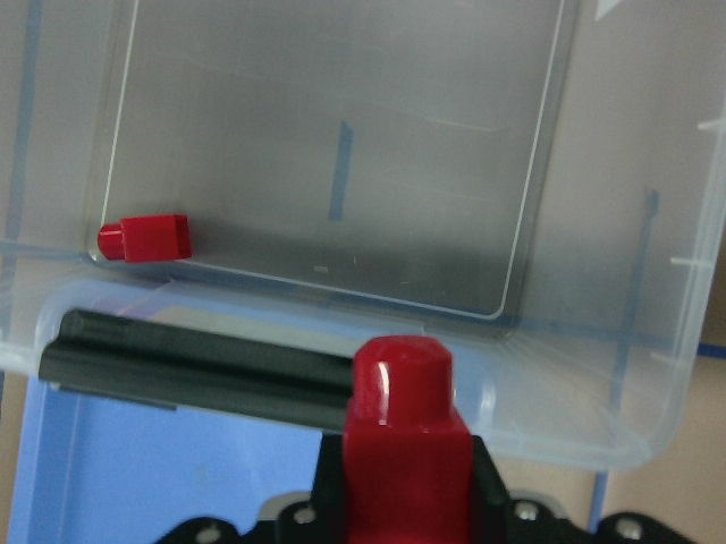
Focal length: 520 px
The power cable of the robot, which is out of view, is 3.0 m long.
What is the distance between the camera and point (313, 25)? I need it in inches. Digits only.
15.2
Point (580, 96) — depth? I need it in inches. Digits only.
15.6
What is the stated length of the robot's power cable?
3.0 m
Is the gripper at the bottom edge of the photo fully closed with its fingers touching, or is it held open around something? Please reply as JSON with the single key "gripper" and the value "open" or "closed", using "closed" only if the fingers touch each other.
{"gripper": "open"}
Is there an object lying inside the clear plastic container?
Yes, there is an object lying inside the clear plastic container.
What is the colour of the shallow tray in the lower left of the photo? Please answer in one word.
Blue
